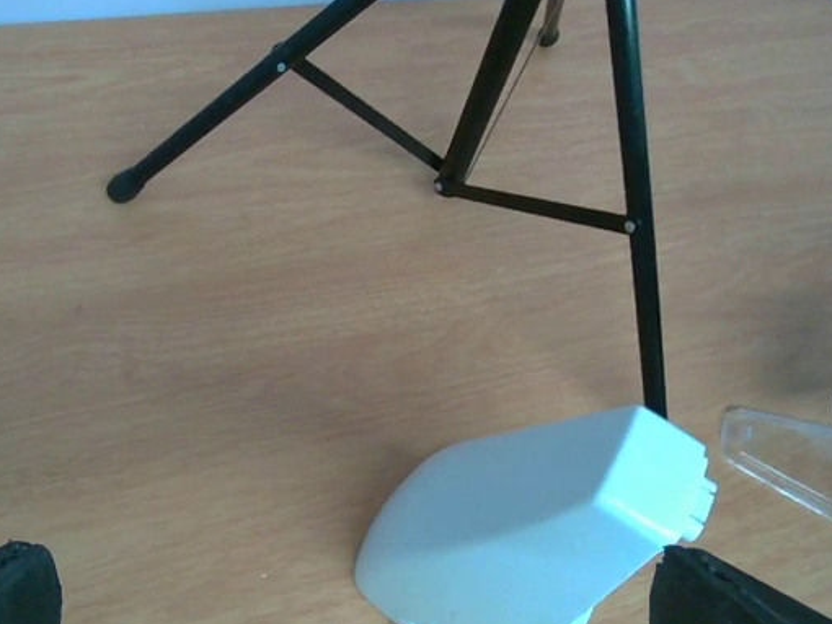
- What planar move lines the claw up with the music stand at 488,82, no forward motion, in inches? No need to be exact.
- right: 3 inches and up: 2 inches
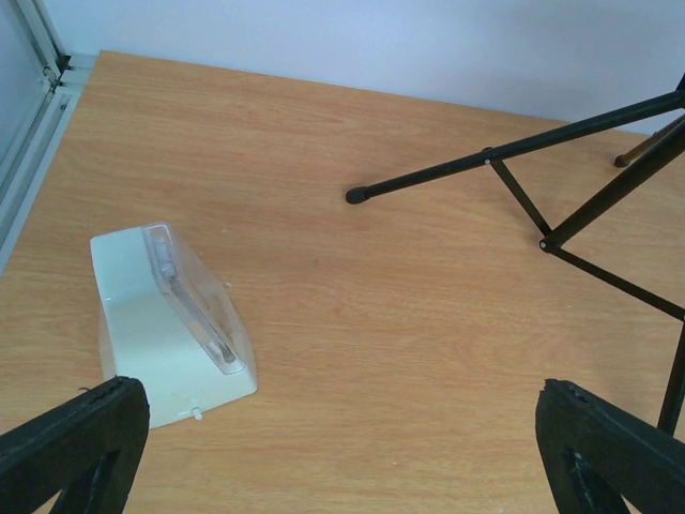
- What planar move lines the claw up with the black music stand at 665,145, no forward motion, in inches? No need to be exact.
- right: 10 inches and up: 0 inches
